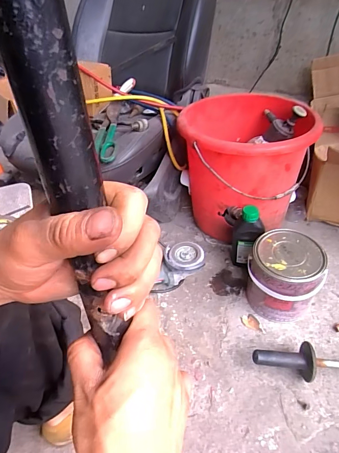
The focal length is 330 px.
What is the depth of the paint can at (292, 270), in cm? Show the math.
Edges: (285, 229), (285, 322)
Actual size ~ 21.6 cm
Size in the image = 322 - 229 = 93 px
Depth = focal length * actual size / size in the image = 330 * 21.6 / 93 = 76.6 cm
